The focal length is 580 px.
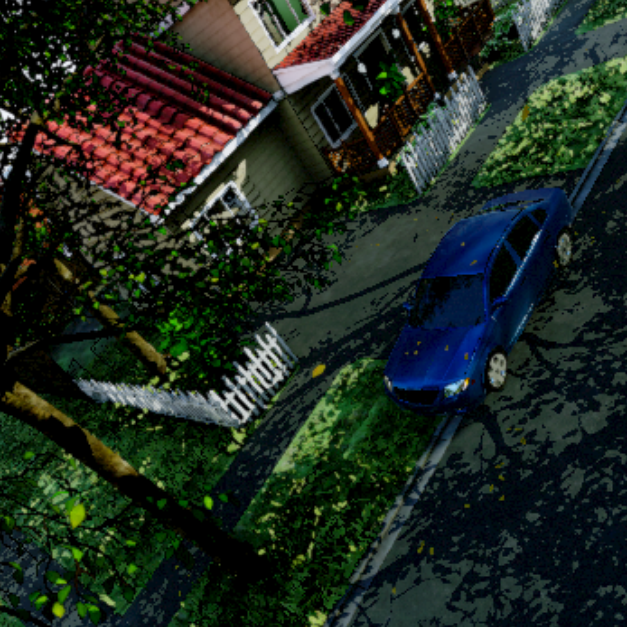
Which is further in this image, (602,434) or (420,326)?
(420,326)

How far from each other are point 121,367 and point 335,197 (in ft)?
46.1

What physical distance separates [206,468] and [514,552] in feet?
21.1

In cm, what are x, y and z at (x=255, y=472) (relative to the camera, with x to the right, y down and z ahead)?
(-106, 296, 1028)

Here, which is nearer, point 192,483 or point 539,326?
point 539,326

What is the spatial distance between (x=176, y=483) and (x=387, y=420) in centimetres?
459

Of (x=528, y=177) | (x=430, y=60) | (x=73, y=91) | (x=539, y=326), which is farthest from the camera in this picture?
(x=430, y=60)

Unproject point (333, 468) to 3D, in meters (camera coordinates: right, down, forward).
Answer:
(0.33, 2.59, 9.24)

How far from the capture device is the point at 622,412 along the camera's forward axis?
7.17 metres

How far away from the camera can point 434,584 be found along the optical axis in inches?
262

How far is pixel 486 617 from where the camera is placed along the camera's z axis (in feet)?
19.7

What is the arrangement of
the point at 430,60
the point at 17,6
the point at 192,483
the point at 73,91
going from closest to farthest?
the point at 17,6
the point at 73,91
the point at 192,483
the point at 430,60

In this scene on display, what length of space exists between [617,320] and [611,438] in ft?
7.09

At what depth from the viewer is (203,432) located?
1232 centimetres

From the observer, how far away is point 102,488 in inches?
510

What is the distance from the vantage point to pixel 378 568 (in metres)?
7.31

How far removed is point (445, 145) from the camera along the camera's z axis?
55.6 ft

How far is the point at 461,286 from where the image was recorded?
32.7ft

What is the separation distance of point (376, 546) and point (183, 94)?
46.2ft

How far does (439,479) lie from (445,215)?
7.45 meters

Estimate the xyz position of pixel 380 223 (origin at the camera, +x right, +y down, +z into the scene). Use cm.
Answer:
(171, -218, 1542)

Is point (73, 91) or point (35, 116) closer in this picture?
point (73, 91)

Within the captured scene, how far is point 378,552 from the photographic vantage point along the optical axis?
752 cm
